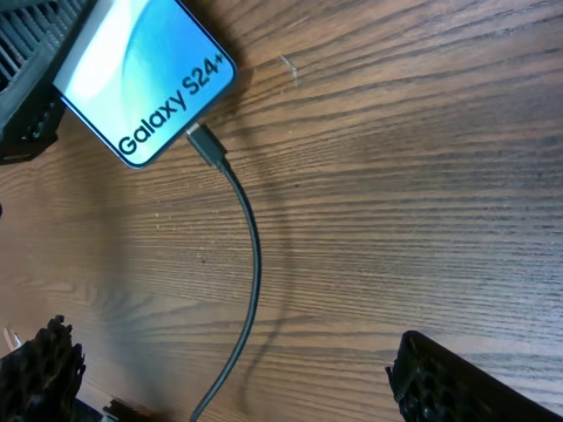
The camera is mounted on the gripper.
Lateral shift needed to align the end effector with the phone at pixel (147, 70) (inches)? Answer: Left by 1.9 in.
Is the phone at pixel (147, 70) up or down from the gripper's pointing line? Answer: Up.
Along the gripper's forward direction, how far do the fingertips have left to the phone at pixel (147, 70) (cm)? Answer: 12.2 cm.
